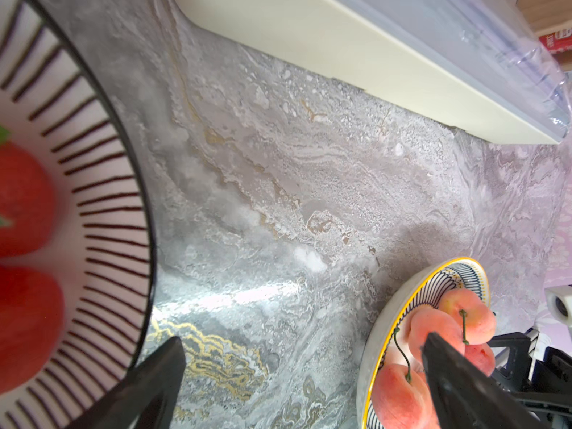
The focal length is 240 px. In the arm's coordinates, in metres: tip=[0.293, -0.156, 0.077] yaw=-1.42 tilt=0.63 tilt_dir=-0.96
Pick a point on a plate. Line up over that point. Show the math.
Plate: at (28, 82)
Where the gripper would land: (245, 276)
Gap right in the image ≈ -0.071 m
Gap up in the image ≈ 0.088 m
Image right, in the arm's axes = (cos(yaw), sin(yaw)) = (cos(-1.42), sin(-1.42)) = (0.150, -0.989)
Image up, in the arm's axes = (-sin(yaw), cos(yaw)) = (0.989, 0.150)
Move = gap right · image right + gap up · image up = -0.071 · (0.150, -0.989) + 0.088 · (0.989, 0.150) = (0.076, 0.083) m
Goal = tip + move = (0.293, -0.156) + (0.076, 0.083) = (0.369, -0.073) m
Length of the move = √(0.076² + 0.083²) = 0.113 m
Already lined up (within 0.02 m)? 0.113 ≥ 0.02, so no
